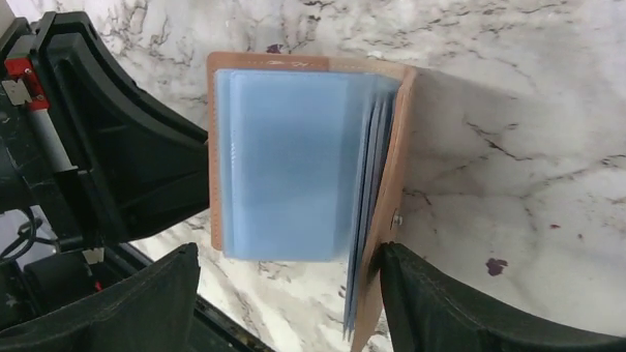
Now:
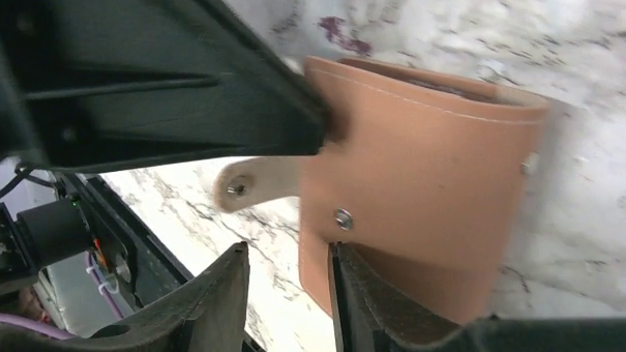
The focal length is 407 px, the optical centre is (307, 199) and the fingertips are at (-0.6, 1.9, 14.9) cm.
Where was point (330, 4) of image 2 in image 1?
[272, 36]
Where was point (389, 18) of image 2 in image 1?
[309, 37]
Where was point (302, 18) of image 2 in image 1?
[255, 49]
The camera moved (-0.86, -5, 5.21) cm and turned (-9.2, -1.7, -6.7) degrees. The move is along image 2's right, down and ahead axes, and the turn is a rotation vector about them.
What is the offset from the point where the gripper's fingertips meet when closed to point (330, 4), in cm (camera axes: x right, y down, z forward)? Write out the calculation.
Match in image 1: (272, 36)
Lens distortion: small
Corrected for the turn = (272, 36) rotated by (9.2, 1.7, 6.7) degrees = (307, -48)
Disparity in y = -48 - 4 = -52 px
Pixels from centre = -48 - 199 = -247 px
Depth = (focal length * move down - pixels from centre * move ahead) / disparity = (407 * (-5) - (-247) * 5.21) / (-52) = (-2035 - (-1286.87)) / (-52) = -748.13 / (-52) = 14.4 cm
Right of the camera = (x - centre x) * depth / focal length = (330 - 307) * 14.4 / 407 = 0.8 cm
Down from the camera = (y - centre y) * depth / focal length = (4 - 199) * 14.4 / 407 = -6.9 cm
Offset = (right, down, depth) - fingertips = (0.8, -6.9, 14.4) - (-0.6, 1.9, 14.9) = (1.4, -8.8, -0.5) cm
Between the fingers? no
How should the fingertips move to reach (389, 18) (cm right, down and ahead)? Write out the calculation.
Match in image 1: (309, 37)
Lens distortion: small
Corrected for the turn = (309, 37) rotated by (9.2, 1.7, 6.7) degrees = (346, -43)
Disparity in y = -43 - 18 = -61 px
Pixels from centre = -43 - 199 = -242 px
Depth = (focal length * move down - pixels from centre * move ahead) / disparity = (407 * (-5) - (-242) * 5.21) / (-61) = (-2035 - (-1260.82)) / (-61) = -774.18 / (-61) = 12.7 cm
Right of the camera = (x - centre x) * depth / focal length = (389 - 307) * 12.7 / 407 = 2.6 cm
Down from the camera = (y - centre y) * depth / focal length = (18 - 199) * 12.7 / 407 = -5.6 cm
Offset = (right, down, depth) - fingertips = (2.6, -5.6, 12.7) - (-0.6, 1.9, 14.9) = (3.2, -7.5, -2.2) cm
Between the fingers? no
